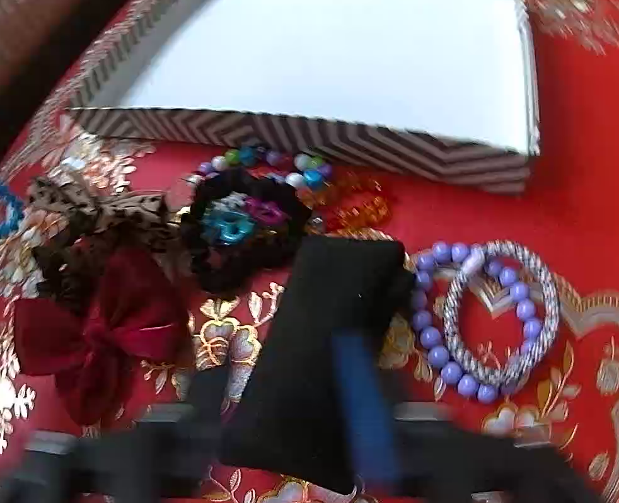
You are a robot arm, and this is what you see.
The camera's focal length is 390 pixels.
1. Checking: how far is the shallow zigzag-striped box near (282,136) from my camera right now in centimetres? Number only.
20.3
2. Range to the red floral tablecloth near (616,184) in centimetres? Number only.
17.2
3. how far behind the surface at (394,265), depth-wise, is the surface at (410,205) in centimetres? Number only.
3.8
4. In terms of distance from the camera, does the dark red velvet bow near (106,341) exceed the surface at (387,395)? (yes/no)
Yes
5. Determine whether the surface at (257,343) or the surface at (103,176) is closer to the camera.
surface at (257,343)
